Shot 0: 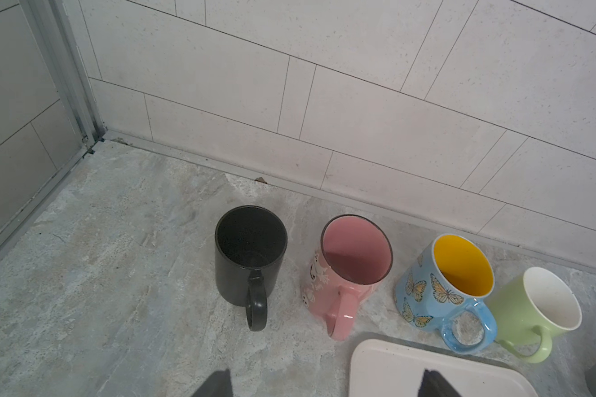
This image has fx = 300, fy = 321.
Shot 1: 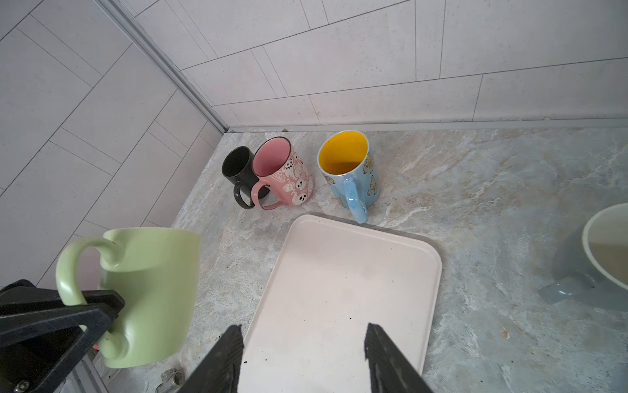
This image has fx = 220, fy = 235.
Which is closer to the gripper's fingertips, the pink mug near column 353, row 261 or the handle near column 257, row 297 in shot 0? the handle
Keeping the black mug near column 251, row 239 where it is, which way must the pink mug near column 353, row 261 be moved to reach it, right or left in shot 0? left
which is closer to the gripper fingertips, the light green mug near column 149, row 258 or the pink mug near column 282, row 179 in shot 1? the light green mug
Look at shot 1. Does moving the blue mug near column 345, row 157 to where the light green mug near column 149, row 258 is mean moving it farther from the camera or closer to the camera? closer
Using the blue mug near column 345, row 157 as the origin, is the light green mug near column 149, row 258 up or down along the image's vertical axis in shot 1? down
